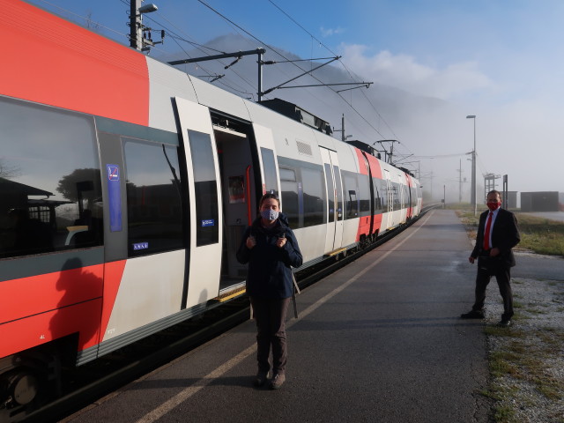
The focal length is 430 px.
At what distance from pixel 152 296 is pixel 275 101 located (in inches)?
295

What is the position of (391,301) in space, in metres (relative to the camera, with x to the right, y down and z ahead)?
(1.88, 1.55, 7.30)

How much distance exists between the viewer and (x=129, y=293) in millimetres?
4008

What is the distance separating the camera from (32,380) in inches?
131

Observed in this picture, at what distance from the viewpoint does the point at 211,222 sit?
516cm

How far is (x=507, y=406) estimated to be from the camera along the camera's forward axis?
3.59 m

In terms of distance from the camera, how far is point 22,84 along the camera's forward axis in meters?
3.12

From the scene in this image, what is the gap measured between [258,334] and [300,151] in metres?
5.21

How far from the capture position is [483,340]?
525cm

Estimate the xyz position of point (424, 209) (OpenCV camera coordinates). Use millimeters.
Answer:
(23524, -364, 70500)

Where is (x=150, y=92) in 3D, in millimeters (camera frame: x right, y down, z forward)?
(-1379, -1241, 4465)

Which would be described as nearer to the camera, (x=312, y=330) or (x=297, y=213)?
(x=312, y=330)

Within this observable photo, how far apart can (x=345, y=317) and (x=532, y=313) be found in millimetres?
2868

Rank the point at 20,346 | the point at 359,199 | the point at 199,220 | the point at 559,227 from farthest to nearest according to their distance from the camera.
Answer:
the point at 559,227, the point at 359,199, the point at 199,220, the point at 20,346

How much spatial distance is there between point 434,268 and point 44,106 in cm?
973

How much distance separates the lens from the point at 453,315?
644 cm

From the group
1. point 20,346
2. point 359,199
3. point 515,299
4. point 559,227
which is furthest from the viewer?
point 559,227

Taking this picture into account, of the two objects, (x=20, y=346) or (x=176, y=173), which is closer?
(x=20, y=346)

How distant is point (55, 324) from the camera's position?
3.28 metres

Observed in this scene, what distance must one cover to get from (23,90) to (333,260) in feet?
33.9

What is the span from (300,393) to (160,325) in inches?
64.4

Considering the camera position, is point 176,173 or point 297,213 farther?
point 297,213

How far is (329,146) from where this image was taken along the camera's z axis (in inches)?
428
